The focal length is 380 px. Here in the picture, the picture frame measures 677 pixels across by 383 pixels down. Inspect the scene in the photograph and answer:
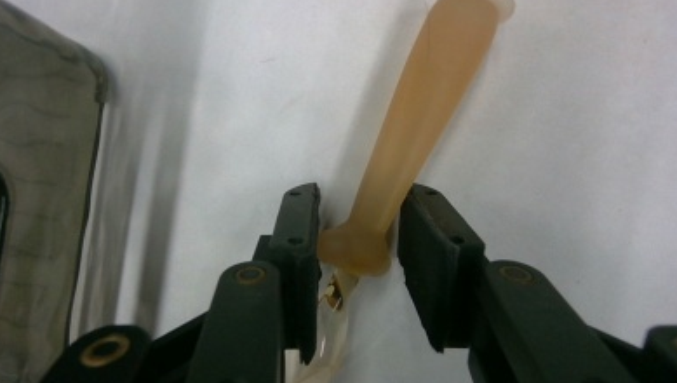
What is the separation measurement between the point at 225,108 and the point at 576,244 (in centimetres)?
10.9

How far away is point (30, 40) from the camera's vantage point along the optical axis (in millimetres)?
78

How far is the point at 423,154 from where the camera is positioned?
10.3cm

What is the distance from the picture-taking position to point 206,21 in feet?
0.355

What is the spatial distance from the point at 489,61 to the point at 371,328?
0.276ft

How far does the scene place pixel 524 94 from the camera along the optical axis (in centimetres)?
10.9

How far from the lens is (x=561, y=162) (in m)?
0.110

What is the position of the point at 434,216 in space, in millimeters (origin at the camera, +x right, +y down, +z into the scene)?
(20, 5, 79)

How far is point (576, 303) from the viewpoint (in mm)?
110

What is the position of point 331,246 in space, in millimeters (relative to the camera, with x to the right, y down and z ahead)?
(-2, 13, 91)

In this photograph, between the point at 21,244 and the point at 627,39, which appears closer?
the point at 21,244

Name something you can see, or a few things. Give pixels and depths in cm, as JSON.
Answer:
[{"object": "pale amber plastic utensil handle", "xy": [413, 126], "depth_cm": 10.6}]

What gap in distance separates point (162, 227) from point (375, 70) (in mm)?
77

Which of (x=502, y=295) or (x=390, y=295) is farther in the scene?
(x=390, y=295)

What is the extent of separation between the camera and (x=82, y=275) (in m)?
0.109

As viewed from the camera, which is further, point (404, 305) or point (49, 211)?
point (404, 305)

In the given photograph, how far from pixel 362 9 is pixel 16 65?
0.278 ft

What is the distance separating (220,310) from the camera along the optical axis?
5.9 centimetres
